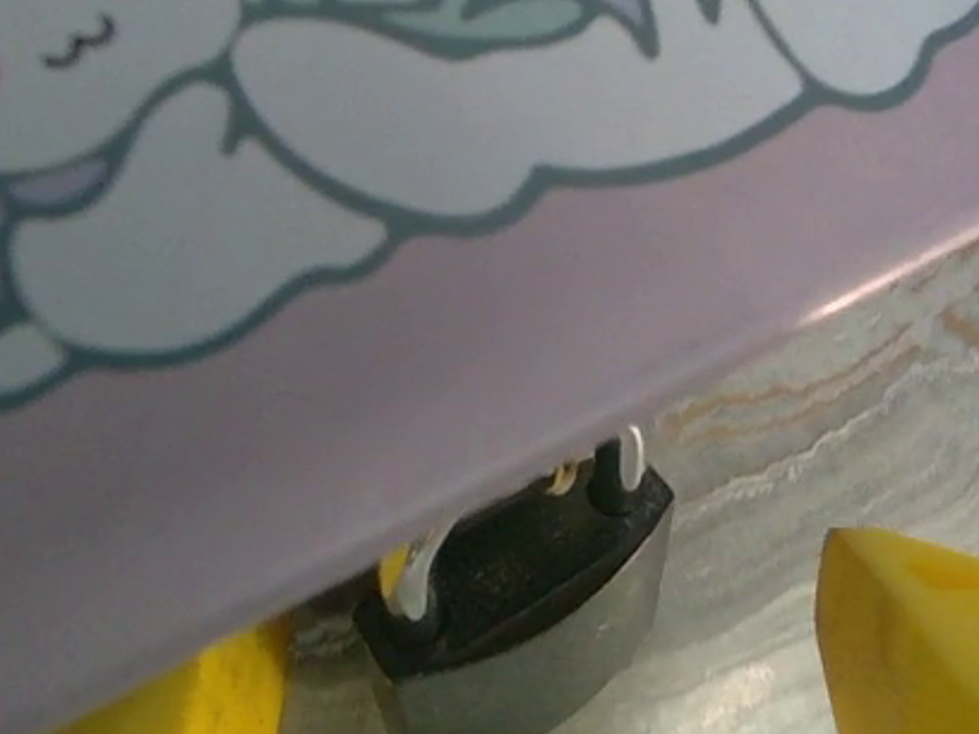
[INFO] measured depth of the padlock at (502, 620): 3.7 inches.
